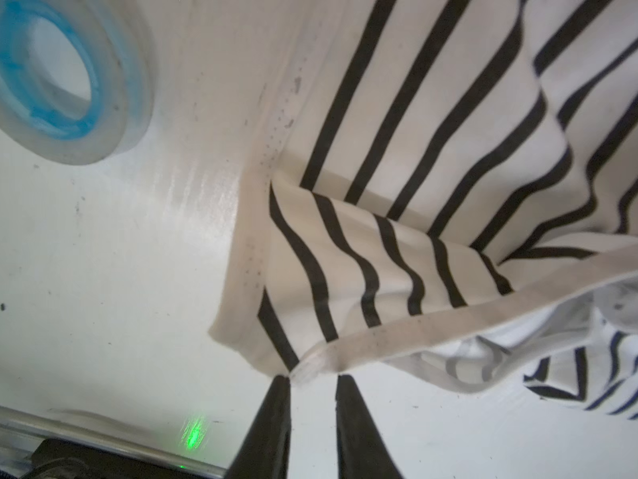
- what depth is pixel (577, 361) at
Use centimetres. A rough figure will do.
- approximately 12 cm
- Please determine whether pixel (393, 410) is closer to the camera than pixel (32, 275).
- no
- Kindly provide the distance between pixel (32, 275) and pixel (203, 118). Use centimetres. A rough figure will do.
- approximately 12 cm
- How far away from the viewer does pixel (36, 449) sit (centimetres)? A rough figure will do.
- approximately 19 cm
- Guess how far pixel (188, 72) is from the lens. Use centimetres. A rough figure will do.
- approximately 9 cm
